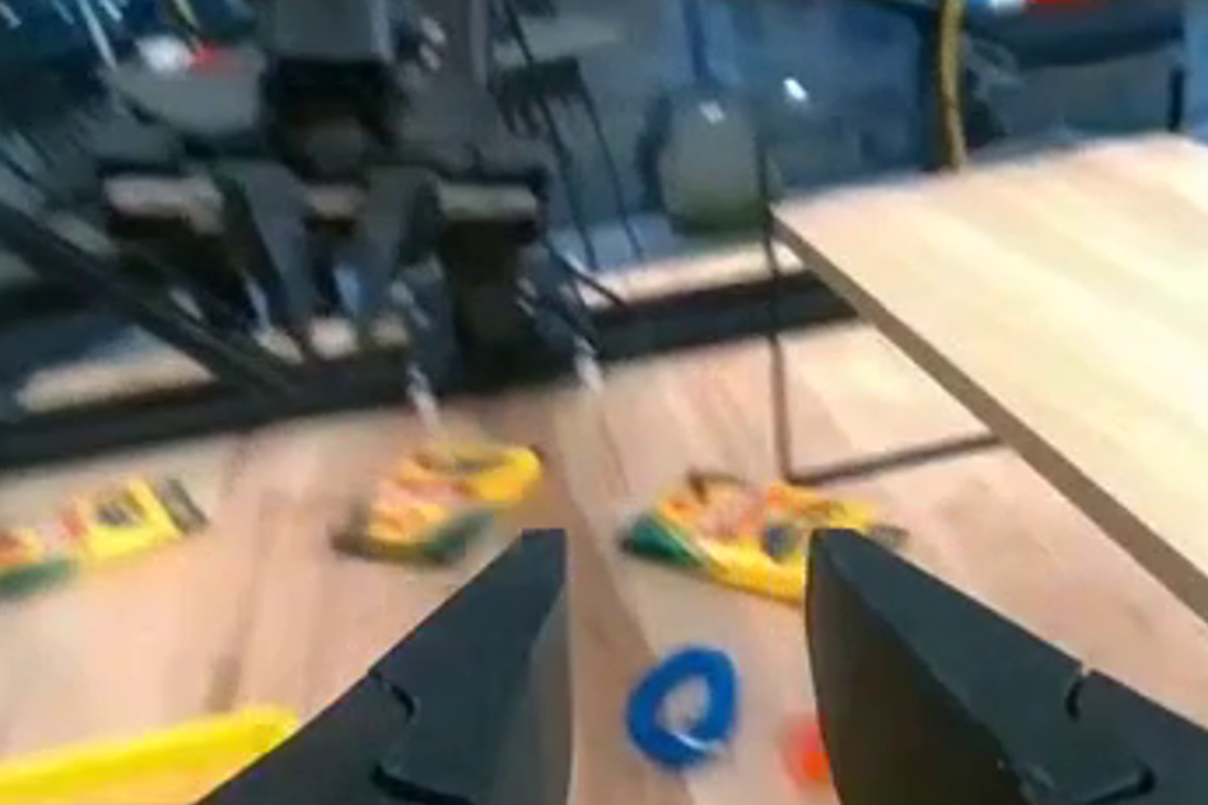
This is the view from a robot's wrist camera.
Teleop here, how wide is the blue clip so I can set the jaws in metres?
Looks like 0.041 m.
How far does the camera sit from the blue clip in metres?
Looks like 0.408 m.
